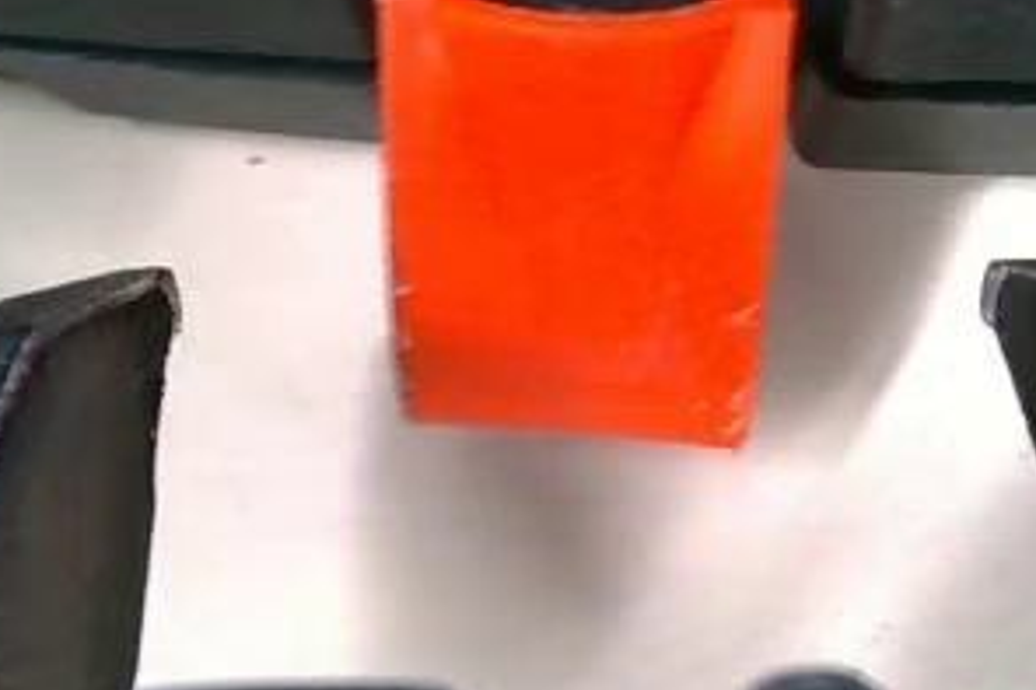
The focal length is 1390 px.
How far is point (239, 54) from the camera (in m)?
0.119
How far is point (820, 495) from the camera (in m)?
0.126
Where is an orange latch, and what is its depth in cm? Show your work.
Position in the image: (582, 85)
Edge pixels: (388, 178), (773, 188)
Size in pixels = √((773 - 388)² + (188 - 178)²) = 385 px
Real size ≈ 2.7 cm
Depth = focal length × real size / size in pixels = 1390 × 2.7 / 385 = 9.7 cm
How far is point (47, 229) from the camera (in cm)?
14.2
